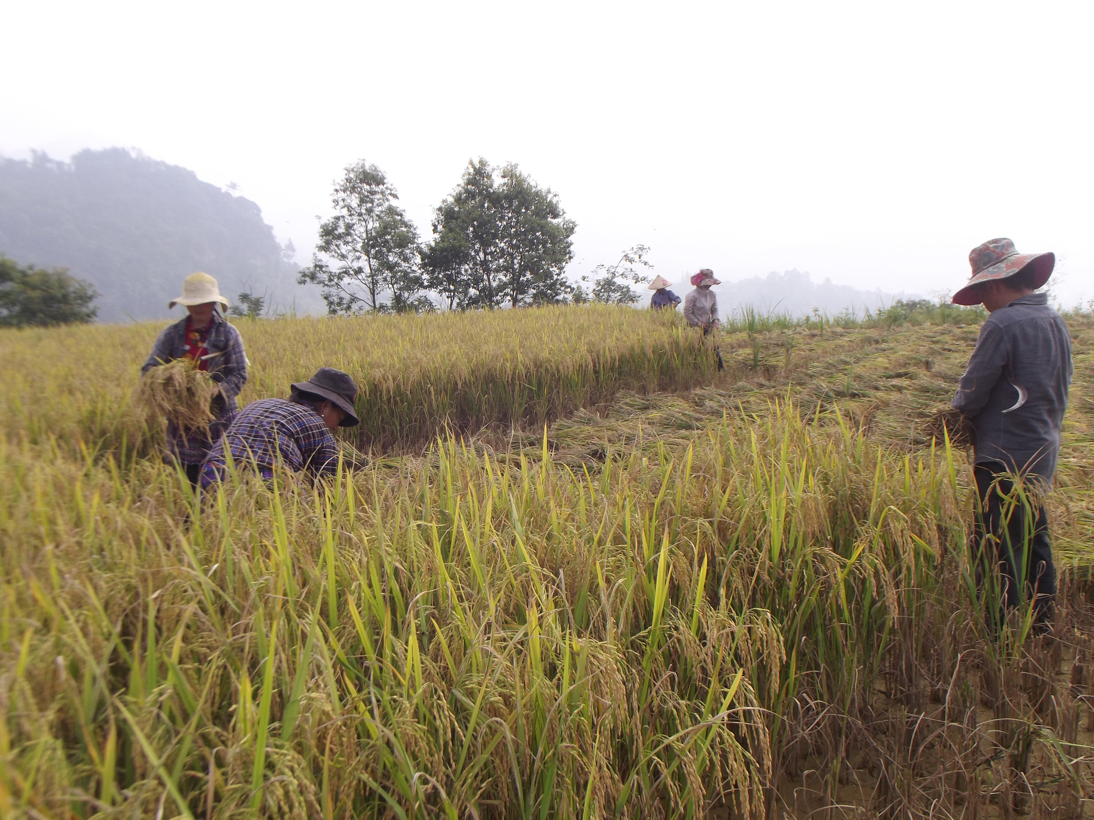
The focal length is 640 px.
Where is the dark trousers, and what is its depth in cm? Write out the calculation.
Position in the image: (1013, 543)
Opposite edges: (991, 464), (1037, 622)
Span in the image = sqrt((1037 - 991)**2 + (622 - 464)**2) = 165 px
Actual span ~ 67.5 cm
Distance = focal length * actual span / span in the image = 640 * 67.5 / 165 = 261.8 cm
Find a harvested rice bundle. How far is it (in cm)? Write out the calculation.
Position in the image: (178, 394)
Opposite edges: (140, 381), (210, 404)
Span in the image = sqrt((210 - 140)**2 + (404 - 381)**2) = 74 px
Actual span ~ 37.1 cm
Distance = focal length * actual span / span in the image = 640 * 37.1 / 74 = 320.9 cm
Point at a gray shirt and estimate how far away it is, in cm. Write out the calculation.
Position in the image: (1019, 387)
Opposite edges: (1013, 470), (1028, 295)
Span in the image = sqrt((1028 - 1013)**2 + (470 - 295)**2) = 176 px
Actual span ~ 74.8 cm
Distance = focal length * actual span / span in the image = 640 * 74.8 / 176 = 272.0 cm
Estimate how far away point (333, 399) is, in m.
3.566
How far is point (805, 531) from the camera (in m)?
2.399
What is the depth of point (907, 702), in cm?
238.1
